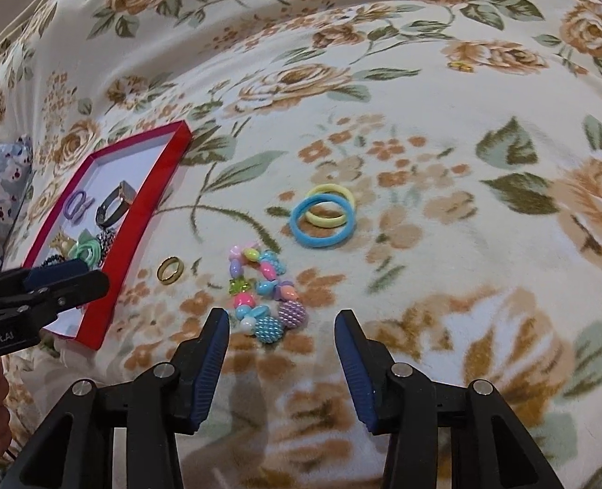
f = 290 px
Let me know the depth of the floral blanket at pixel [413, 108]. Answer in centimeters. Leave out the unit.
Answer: 22.0
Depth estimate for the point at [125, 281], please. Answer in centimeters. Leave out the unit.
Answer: 21.6
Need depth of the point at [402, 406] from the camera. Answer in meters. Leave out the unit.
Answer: 0.066
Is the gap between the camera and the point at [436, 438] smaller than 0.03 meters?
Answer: No
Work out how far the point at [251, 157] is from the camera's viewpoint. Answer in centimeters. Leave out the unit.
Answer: 25.4
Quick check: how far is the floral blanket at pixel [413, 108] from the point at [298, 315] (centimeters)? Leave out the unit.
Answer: 20.3
